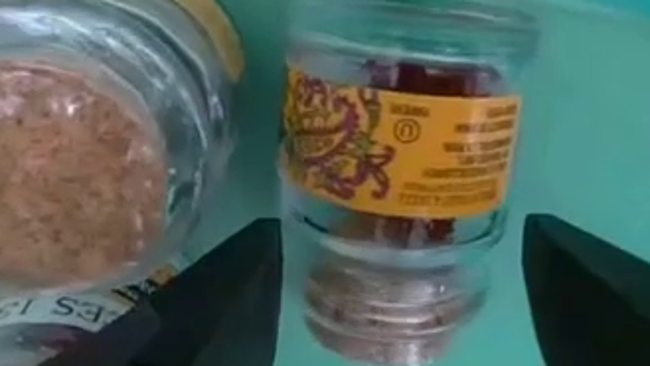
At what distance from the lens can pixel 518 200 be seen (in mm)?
138

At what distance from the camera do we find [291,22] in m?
0.122

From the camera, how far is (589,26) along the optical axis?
0.403 ft

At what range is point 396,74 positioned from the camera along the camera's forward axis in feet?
0.294

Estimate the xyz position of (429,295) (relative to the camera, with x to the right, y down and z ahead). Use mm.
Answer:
(16, 17, 101)

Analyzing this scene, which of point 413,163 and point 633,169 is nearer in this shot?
point 413,163

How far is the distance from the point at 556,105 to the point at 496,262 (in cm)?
3.7

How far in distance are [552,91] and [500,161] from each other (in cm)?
3.7

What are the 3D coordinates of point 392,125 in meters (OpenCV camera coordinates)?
(0.010, -0.008, 0.091)

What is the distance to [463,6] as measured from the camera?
12.0 centimetres

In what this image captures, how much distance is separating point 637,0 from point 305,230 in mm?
79

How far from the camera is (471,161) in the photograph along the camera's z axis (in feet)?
0.312

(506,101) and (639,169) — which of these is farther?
(639,169)

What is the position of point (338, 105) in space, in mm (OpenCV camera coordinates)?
(2, -11, 93)

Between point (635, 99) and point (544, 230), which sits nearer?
point (544, 230)

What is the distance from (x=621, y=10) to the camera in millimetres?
121

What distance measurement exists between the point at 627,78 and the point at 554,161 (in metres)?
0.022

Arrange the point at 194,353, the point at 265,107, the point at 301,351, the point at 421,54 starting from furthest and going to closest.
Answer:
1. the point at 301,351
2. the point at 265,107
3. the point at 421,54
4. the point at 194,353

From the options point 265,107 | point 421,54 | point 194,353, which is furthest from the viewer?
point 265,107

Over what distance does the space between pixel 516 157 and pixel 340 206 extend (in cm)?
5.3

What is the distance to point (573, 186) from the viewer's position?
0.449 feet

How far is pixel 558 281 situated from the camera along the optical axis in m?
0.089
